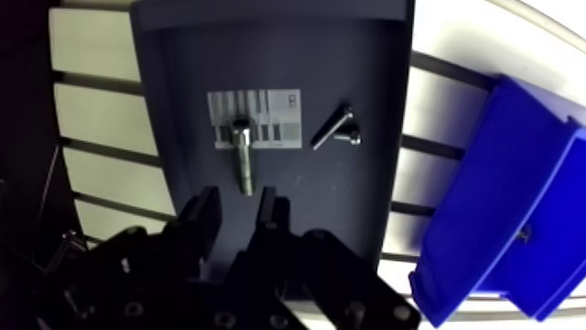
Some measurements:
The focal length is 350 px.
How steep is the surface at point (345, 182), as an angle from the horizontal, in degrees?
1 degree
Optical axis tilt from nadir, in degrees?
34 degrees
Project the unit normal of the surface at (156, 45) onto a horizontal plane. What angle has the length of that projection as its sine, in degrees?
82 degrees
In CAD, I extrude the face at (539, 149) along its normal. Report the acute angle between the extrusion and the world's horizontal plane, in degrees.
4 degrees
